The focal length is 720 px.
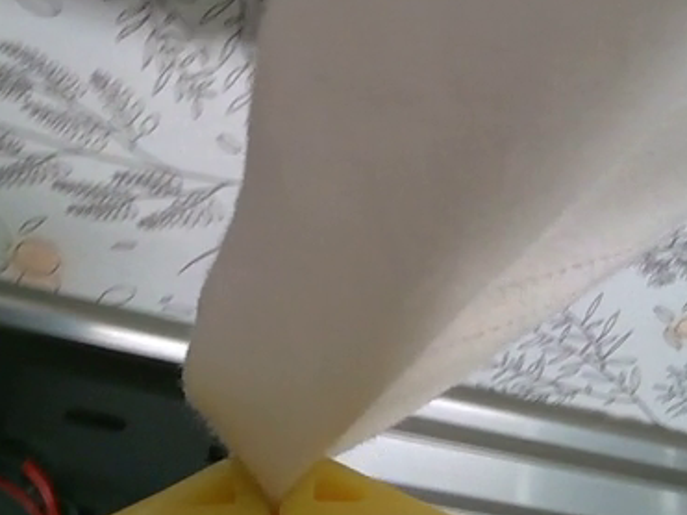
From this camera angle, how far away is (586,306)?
196 millimetres

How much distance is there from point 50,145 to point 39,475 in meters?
0.10

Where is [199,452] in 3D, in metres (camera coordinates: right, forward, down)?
(-0.041, 0.200, 0.054)

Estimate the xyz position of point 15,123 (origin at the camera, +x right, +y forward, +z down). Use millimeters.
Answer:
(-69, 143, -28)

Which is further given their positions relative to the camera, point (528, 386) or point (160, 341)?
point (528, 386)

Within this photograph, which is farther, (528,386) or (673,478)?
(673,478)

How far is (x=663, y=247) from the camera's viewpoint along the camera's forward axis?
188 mm

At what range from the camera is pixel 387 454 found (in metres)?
0.22

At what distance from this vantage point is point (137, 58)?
139 millimetres

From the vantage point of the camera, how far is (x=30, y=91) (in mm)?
140

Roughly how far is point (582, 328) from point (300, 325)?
0.437 feet

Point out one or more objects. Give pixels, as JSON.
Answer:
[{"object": "cloth", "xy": [532, 60]}]

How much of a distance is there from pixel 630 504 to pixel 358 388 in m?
0.20

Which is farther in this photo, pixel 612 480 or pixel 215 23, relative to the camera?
pixel 612 480

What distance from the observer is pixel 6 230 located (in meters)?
0.16

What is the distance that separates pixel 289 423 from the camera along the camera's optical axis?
0.282 ft

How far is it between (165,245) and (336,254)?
9.0 cm

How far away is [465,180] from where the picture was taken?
8.5 cm
